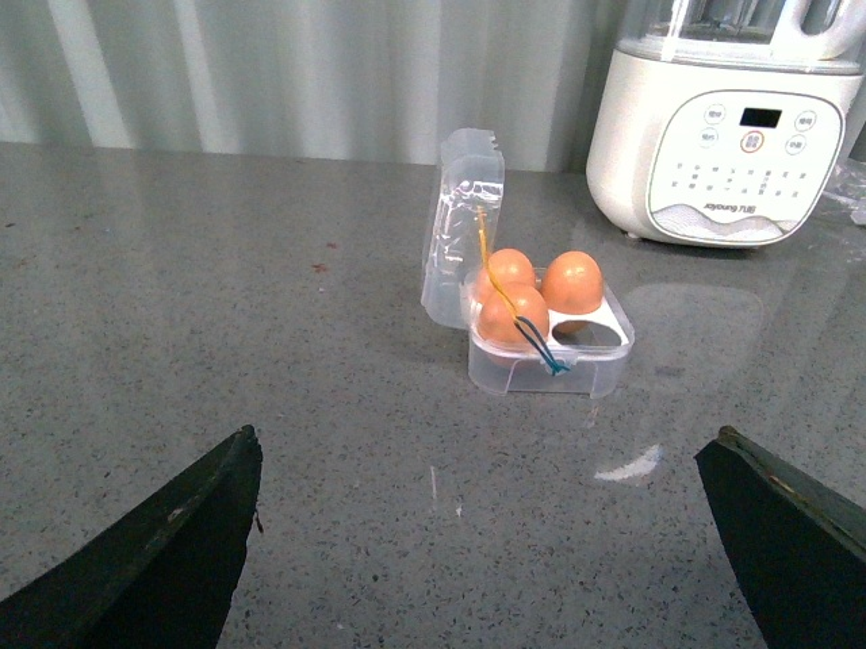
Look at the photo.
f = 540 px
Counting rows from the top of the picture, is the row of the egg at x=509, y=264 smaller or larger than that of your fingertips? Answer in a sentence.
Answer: The row number is smaller for the egg at x=509, y=264.
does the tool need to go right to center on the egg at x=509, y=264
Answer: Yes
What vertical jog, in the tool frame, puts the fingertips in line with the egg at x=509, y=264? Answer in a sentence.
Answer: The up/down move of the end effector in its own frame that lines it up with the egg at x=509, y=264 is 6.6 cm down.
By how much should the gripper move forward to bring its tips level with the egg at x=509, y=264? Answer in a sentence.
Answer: The axial distance from the jaws to the egg at x=509, y=264 is 24.4 cm.
